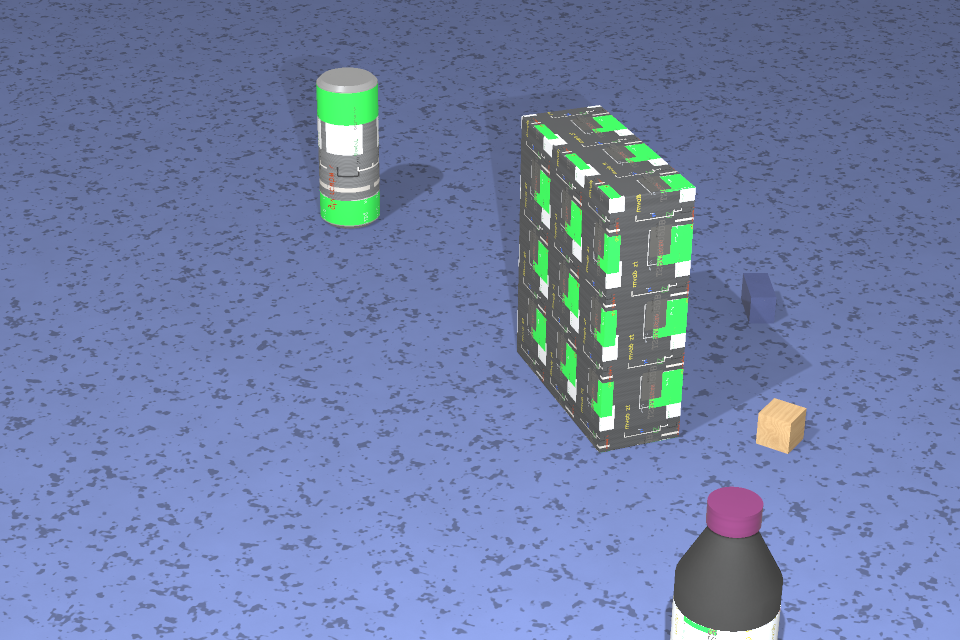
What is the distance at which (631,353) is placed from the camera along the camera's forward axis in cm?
134.0

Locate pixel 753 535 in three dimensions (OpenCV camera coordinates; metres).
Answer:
(0.147, 0.116, 1.030)

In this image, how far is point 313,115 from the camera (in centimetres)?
192.8

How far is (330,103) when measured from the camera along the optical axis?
1.639 metres

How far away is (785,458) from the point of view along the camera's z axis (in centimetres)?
136.7

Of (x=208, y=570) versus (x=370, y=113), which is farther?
(x=370, y=113)

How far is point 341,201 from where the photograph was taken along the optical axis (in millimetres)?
1679

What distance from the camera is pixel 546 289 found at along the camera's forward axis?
4.646 feet

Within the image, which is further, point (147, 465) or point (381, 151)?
point (381, 151)

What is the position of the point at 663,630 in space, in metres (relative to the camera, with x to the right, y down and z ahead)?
(0.114, 0.193, 1.189)

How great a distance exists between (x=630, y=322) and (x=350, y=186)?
1.391 ft

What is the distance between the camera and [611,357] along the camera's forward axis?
4.381 ft

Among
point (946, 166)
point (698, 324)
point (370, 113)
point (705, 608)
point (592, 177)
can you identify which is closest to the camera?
point (705, 608)

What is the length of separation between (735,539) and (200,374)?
56.7 cm

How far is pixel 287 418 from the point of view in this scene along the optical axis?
140.9cm

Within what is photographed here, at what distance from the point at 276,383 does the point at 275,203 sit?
1.074 ft

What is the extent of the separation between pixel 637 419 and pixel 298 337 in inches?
11.89

